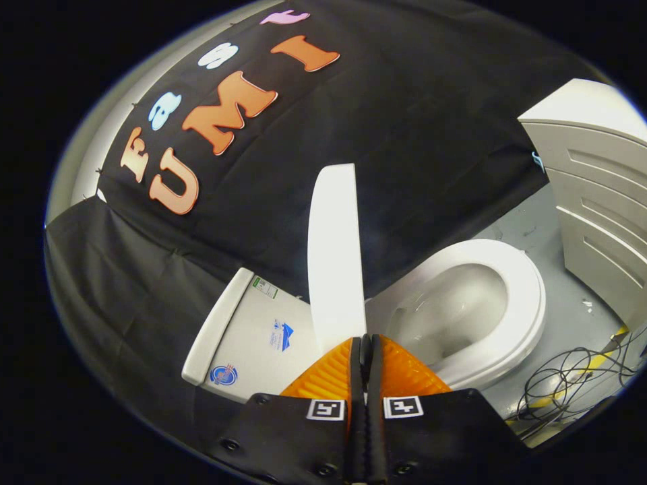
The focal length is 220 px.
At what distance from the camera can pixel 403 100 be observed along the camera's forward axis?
0.708 meters

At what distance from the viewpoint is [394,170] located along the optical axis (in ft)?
2.946

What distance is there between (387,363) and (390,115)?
3.220 ft

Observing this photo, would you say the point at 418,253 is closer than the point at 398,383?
No

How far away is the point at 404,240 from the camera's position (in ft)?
3.659

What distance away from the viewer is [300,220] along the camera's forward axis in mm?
1067

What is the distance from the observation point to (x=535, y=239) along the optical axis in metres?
0.650

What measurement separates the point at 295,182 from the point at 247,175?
0.233 m

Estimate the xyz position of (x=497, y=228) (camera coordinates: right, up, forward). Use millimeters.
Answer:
(906, 101, 899)

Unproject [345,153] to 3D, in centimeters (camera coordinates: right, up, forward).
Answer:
(7.9, 43.4, 87.1)

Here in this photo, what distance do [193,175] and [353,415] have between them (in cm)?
120.6

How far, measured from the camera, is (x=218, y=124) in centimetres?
80.0

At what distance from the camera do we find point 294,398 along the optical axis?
65mm

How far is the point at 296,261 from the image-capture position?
1.226 metres

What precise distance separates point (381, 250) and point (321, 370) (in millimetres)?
1109

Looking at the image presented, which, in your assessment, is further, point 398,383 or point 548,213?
point 548,213

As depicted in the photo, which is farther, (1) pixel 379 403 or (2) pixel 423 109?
(2) pixel 423 109
